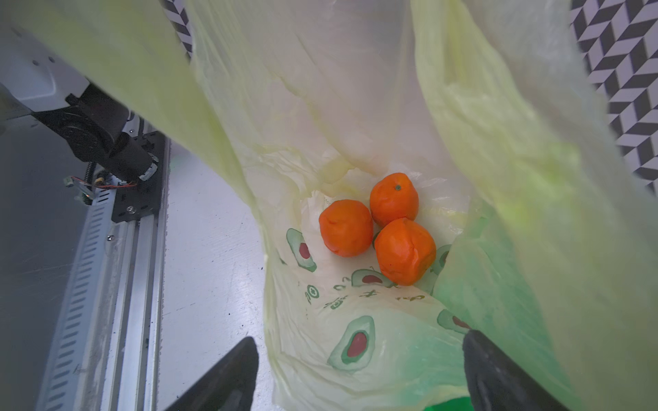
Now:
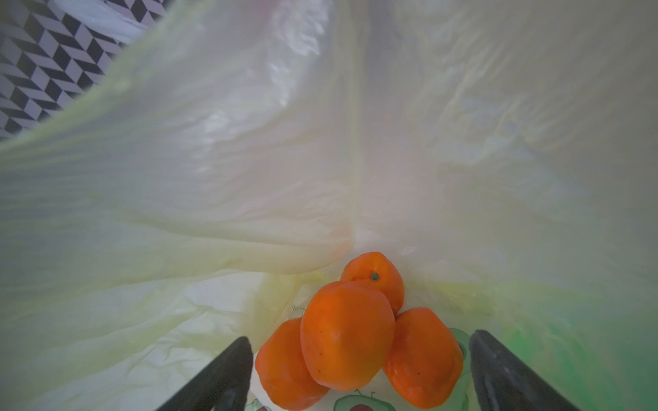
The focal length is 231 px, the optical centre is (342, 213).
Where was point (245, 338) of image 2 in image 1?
on the gripper
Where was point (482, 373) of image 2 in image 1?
on the gripper
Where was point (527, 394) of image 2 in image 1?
on the gripper
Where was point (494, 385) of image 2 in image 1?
on the gripper
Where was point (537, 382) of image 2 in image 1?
on the gripper
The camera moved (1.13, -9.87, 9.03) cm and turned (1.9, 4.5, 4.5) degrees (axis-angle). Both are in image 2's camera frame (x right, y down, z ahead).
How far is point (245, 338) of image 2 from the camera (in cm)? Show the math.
In image 1: it moves with the camera, so can't triangulate
Depth by eye ≈ 8.8 cm
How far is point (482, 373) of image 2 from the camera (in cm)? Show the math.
In image 1: it moves with the camera, so can't triangulate
Depth by eye ≈ 8.1 cm
